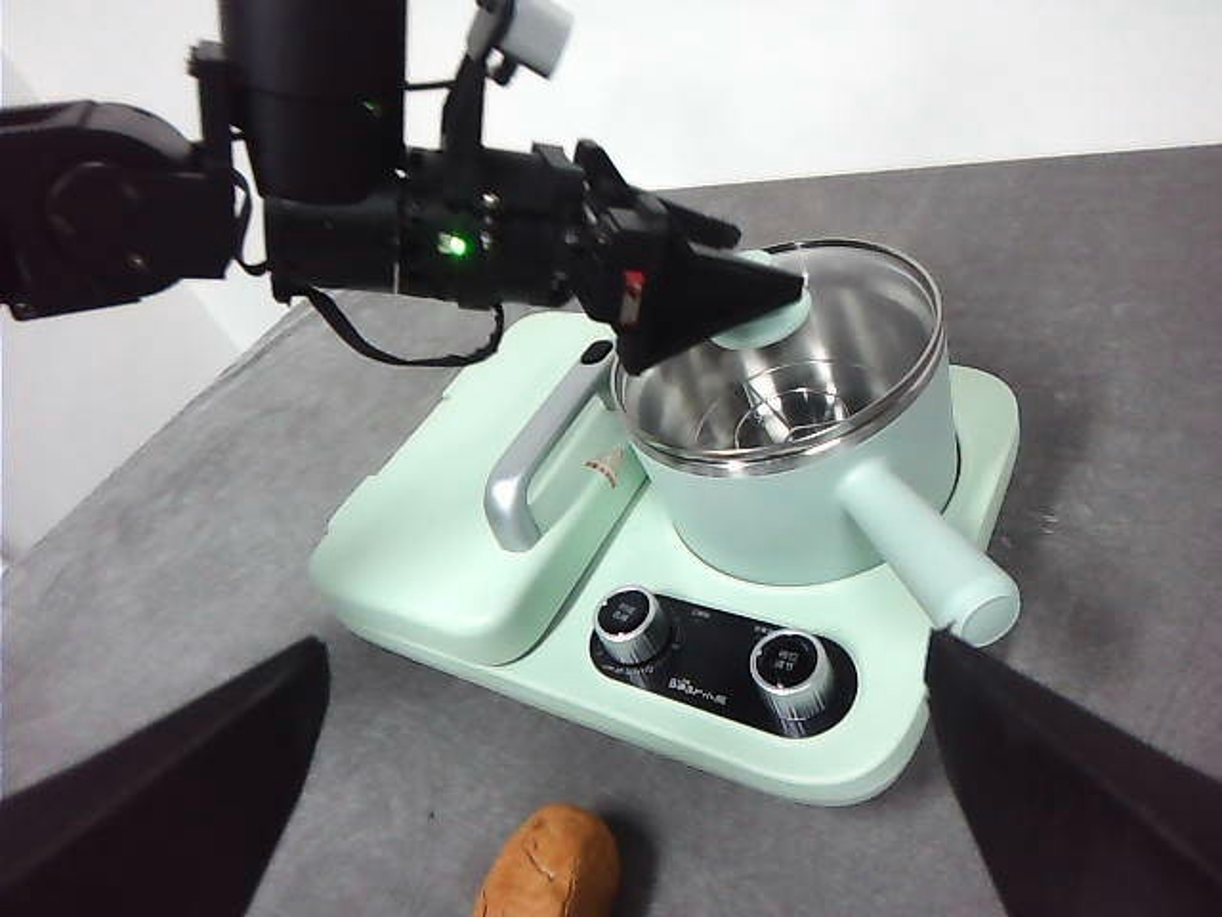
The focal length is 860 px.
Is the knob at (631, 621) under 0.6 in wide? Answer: no
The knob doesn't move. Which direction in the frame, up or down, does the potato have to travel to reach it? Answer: up
